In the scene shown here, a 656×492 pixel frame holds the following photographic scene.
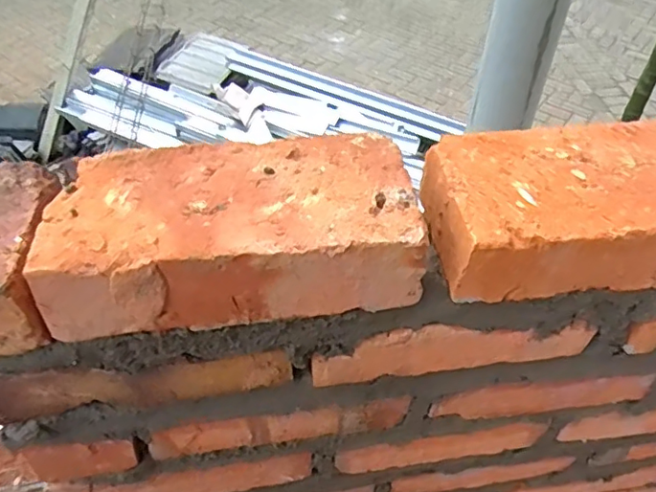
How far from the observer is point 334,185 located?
0.261m

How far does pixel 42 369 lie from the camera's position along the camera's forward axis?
10.30 inches

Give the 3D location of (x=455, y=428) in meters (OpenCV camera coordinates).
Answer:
(0.085, 0.122, 0.375)

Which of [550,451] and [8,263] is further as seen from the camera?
[550,451]

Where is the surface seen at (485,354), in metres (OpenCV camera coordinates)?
(0.085, 0.059, 0.305)

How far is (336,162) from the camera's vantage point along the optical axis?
0.890 feet

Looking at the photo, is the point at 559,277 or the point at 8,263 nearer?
the point at 8,263

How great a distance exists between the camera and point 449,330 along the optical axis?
0.932 feet

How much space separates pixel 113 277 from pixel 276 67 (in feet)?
8.699

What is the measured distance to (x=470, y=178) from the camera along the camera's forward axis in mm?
265

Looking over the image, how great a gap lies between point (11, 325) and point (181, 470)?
167 mm

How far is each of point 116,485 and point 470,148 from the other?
0.286 metres

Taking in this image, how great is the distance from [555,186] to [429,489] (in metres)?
0.288

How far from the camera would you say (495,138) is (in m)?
0.288

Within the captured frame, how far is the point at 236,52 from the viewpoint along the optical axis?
2767 mm

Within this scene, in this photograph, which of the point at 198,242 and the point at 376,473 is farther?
the point at 376,473

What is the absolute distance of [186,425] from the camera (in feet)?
1.042

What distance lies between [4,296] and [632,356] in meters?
0.322

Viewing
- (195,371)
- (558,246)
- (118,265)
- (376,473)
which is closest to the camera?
(118,265)

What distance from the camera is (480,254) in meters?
0.241

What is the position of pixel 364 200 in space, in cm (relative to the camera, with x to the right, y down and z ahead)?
(1.6, -2.0, 25.2)

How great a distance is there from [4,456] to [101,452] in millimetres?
2004

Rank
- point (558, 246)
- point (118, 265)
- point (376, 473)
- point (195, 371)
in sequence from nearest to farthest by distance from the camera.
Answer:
point (118, 265) < point (558, 246) < point (195, 371) < point (376, 473)
